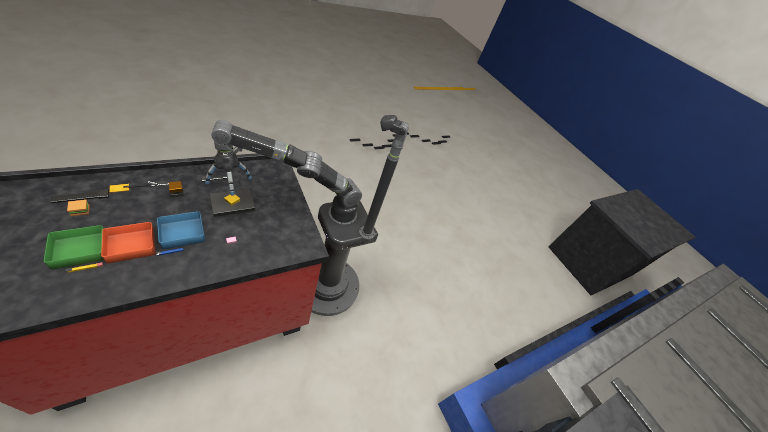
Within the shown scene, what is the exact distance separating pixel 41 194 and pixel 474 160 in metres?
3.890

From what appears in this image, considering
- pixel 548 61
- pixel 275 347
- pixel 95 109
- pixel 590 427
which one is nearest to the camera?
pixel 590 427

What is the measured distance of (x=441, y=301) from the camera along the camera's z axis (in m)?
2.645

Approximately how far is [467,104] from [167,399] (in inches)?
201.87

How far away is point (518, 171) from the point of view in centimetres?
428.5

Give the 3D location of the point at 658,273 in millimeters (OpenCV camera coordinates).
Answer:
(3053, 639, 3616)

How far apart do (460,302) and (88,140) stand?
346.7 cm

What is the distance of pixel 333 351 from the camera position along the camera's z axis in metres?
2.168

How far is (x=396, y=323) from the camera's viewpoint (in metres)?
2.417

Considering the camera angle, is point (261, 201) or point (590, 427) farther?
point (261, 201)

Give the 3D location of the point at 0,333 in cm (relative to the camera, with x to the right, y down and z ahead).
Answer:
(-120.3, 36.8, 102.0)

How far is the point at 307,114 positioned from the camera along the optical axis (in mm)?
3909

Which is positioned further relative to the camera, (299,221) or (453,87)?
(453,87)

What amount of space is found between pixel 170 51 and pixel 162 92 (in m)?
0.962

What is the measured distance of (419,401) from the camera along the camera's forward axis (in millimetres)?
2100

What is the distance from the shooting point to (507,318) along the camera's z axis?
2.701 metres

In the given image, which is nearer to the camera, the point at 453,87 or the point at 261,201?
the point at 261,201

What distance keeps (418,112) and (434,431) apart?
12.672ft

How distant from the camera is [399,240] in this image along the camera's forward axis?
116.63 inches

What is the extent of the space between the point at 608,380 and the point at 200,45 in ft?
17.732

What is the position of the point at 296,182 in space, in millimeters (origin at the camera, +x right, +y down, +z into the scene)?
(-480, -184, 1782)

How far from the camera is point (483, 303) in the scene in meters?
2.739

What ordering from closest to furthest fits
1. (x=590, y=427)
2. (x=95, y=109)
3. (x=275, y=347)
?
(x=590, y=427)
(x=275, y=347)
(x=95, y=109)
